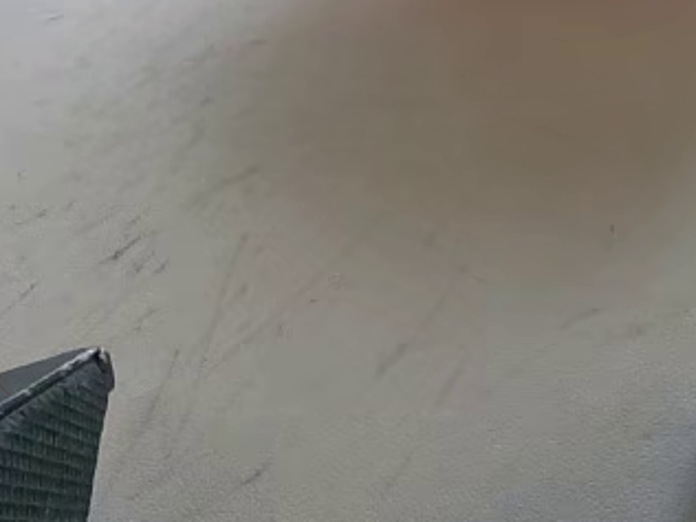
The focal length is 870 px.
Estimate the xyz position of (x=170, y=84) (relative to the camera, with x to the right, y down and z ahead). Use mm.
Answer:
(-34, -34, 170)

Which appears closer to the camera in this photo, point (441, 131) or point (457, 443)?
point (457, 443)

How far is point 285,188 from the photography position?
14.3cm

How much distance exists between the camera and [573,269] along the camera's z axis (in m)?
0.120

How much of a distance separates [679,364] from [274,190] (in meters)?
0.068

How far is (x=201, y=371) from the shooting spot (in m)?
0.118

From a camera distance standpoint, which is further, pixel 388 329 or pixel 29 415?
pixel 388 329

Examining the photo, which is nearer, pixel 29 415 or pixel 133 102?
pixel 29 415

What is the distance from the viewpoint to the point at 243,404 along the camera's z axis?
0.371 feet

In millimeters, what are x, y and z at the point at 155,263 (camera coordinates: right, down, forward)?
(-30, 1, 135)

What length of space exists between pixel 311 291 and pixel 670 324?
0.048 meters

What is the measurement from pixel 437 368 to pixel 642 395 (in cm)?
2.5

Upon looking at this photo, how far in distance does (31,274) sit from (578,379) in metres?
0.085

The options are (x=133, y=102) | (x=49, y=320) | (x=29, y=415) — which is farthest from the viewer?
(x=133, y=102)

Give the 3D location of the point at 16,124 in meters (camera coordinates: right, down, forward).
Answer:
(-0.064, -0.026, 0.169)

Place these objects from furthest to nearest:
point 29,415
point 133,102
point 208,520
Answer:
point 133,102, point 208,520, point 29,415

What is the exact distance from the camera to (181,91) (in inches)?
6.63

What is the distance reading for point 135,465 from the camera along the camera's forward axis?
10.9cm

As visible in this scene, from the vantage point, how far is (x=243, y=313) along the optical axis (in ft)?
0.409

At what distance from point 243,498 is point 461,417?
28mm

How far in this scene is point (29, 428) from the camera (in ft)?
0.254

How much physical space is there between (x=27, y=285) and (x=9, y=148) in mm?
39

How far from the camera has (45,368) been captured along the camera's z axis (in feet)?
0.285
